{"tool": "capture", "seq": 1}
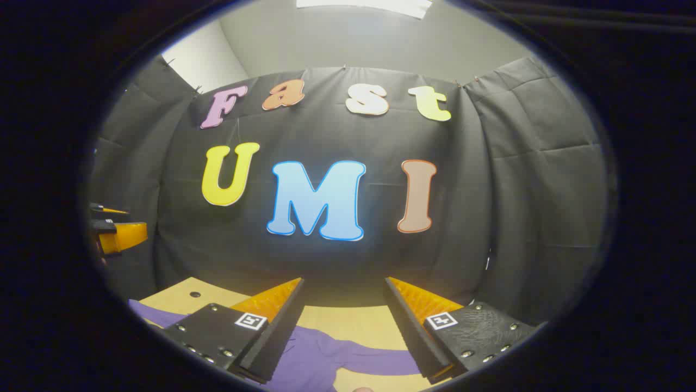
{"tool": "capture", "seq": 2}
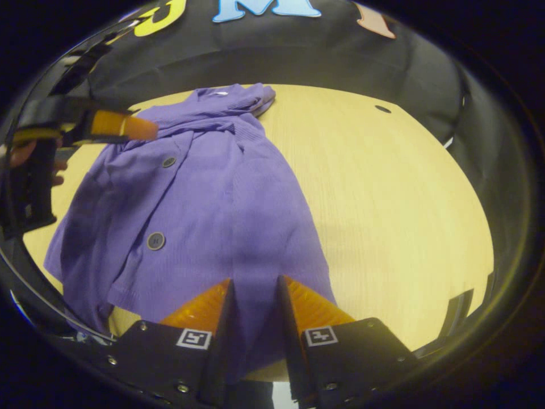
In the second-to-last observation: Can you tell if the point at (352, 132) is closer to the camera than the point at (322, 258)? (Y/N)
N

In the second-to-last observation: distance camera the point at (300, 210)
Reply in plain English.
590 mm from the camera.

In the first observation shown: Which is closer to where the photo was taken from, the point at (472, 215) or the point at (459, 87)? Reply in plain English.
The closer one is the point at (472, 215).

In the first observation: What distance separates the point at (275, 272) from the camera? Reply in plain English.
575 mm from the camera.

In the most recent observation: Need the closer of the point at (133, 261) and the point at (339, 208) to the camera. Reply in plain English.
That would be the point at (133, 261).

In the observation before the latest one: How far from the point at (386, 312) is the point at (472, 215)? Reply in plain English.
That's roughly 591 mm.

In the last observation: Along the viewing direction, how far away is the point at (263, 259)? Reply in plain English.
About 143 mm from the camera.

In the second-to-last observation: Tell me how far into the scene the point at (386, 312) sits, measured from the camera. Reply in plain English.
About 559 mm.

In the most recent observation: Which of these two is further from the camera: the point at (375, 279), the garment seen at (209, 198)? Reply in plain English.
Probably the garment seen at (209, 198).

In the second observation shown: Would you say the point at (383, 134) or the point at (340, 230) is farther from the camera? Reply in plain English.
The point at (383, 134) lies farther out.

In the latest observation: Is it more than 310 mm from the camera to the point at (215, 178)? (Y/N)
N

